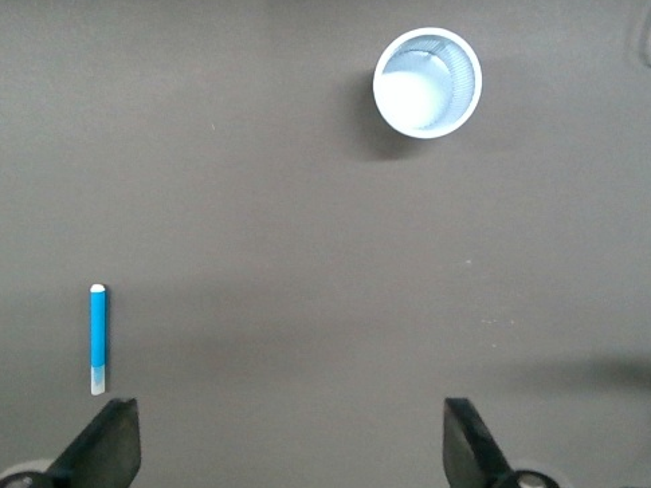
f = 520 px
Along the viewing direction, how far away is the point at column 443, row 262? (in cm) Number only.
57.1

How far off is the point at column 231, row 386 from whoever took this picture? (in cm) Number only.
60.9

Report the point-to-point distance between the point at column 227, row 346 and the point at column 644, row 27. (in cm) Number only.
55.2

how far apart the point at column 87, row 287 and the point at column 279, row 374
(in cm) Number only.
24.2

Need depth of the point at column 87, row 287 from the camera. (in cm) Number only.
58.7

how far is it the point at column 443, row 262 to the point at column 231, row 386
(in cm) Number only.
28.4

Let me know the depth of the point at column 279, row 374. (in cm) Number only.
60.4

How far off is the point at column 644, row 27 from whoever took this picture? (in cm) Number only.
51.5

